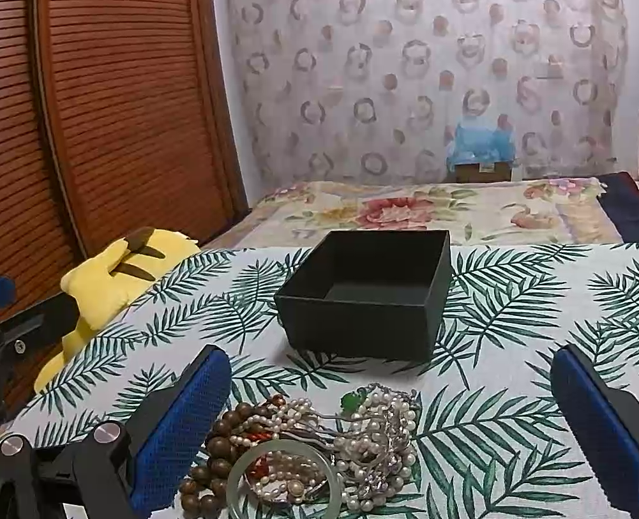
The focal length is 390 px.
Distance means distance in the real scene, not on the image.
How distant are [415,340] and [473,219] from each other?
1.002 meters

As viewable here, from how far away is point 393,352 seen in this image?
0.301 metres

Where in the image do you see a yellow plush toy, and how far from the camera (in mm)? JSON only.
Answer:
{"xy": [119, 270], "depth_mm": 760}

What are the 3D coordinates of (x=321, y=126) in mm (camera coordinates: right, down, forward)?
(-5, -787, 2259)

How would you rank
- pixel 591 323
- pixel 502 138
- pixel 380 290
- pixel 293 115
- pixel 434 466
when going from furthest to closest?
pixel 293 115 → pixel 502 138 → pixel 380 290 → pixel 591 323 → pixel 434 466

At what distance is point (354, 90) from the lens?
2.097 metres

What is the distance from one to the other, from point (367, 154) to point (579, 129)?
4.081 feet

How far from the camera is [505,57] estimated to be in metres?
1.736

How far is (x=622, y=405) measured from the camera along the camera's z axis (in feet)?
0.221

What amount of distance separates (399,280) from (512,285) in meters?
0.116

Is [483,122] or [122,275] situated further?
[483,122]

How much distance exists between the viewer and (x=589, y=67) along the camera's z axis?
1547 mm

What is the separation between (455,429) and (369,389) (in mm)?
74

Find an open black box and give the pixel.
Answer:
(368,295)

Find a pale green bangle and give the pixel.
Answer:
[285,496]

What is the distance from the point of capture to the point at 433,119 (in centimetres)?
203.5

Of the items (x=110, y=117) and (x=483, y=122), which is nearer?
(x=110, y=117)

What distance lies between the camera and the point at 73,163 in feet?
2.802

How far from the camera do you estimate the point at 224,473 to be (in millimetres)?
223

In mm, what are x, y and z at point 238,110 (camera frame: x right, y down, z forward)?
(-541, -929, 2341)
